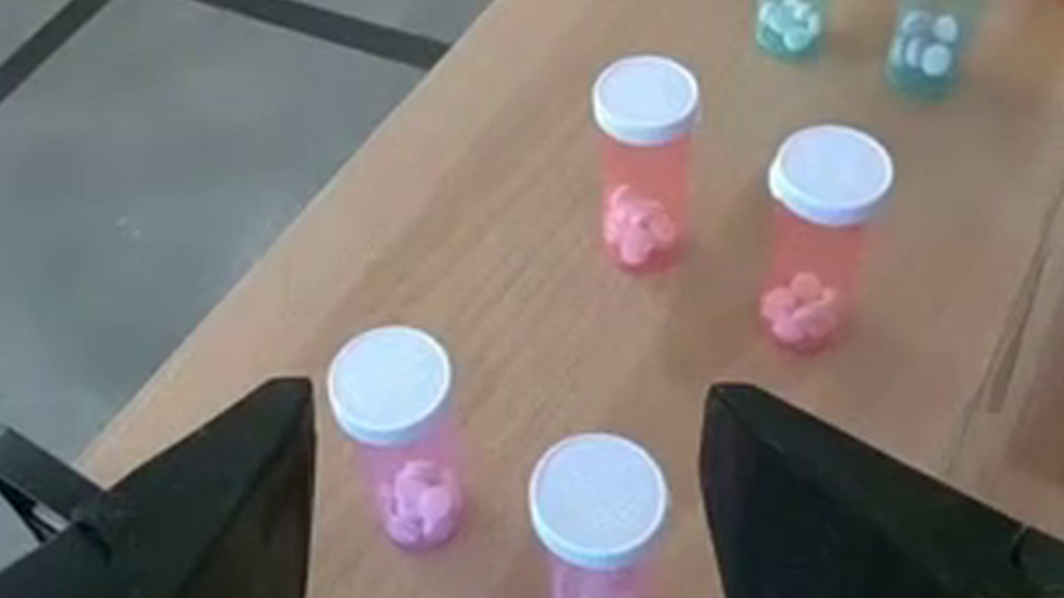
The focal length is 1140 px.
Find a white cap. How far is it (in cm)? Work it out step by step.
Location: (596, 480)
Edges: (530, 501), (666, 501)
Span in pixels = 666 - 530 = 136 px
Real span ≈ 2.6 cm
Depth = focal length × real span / span in pixels = 1140 × 2.6 / 136 = 21.8 cm
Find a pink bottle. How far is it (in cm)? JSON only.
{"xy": [834, 166], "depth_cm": 26.6}
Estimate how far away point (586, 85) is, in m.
0.380
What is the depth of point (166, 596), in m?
0.064
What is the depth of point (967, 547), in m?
0.072
